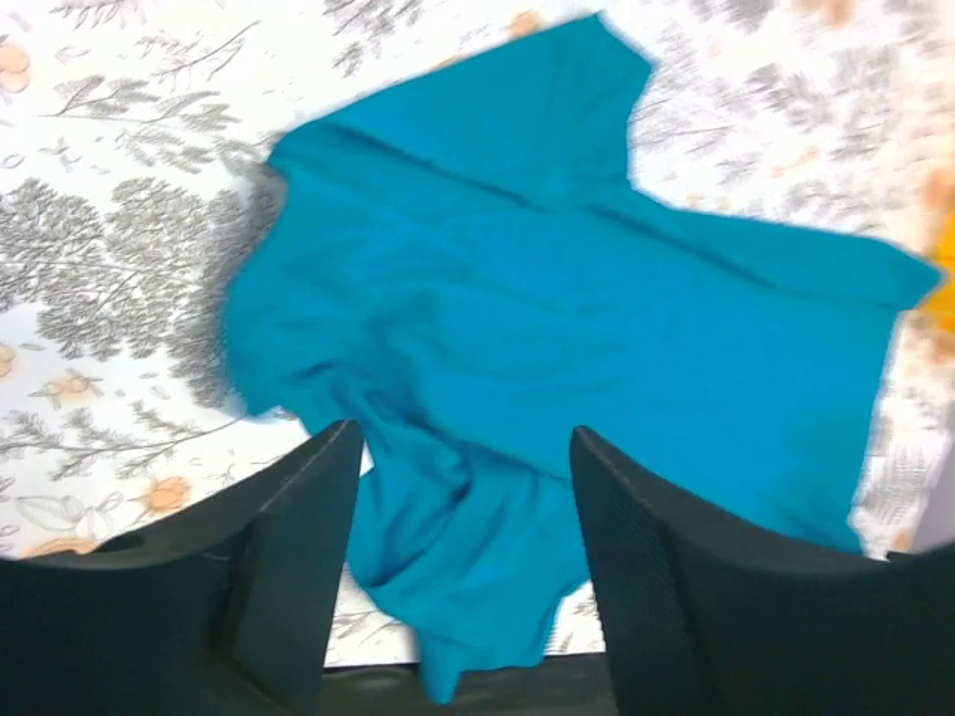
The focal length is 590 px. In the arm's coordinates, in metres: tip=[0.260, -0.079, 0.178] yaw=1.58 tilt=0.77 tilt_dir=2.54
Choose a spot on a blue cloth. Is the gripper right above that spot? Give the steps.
Blue cloth: at (466, 287)
Where the gripper would land: (300, 320)
Gap right in the image ≈ 0.094 m
Gap up in the image ≈ 0.011 m
Image right, in the arm's axes = (cos(yaw), sin(yaw)) = (cos(1.58), sin(1.58)) = (-0.009, 1.000)
Image up, in the arm's axes = (-sin(yaw), cos(yaw)) = (-1.000, -0.009)
Move = gap right * image right + gap up * image up = 0.094 * (-0.009, 1.000) + 0.011 * (-1.000, -0.009) = (-0.012, 0.094) m
Target = tip + move = (0.260, -0.079) + (-0.012, 0.094) = (0.248, 0.015) m
Distance to move = sqrt((-0.012)^2 + 0.094^2) = 0.095 m
Lined up (within 0.02 m)? 0.095 >= 0.02, so no
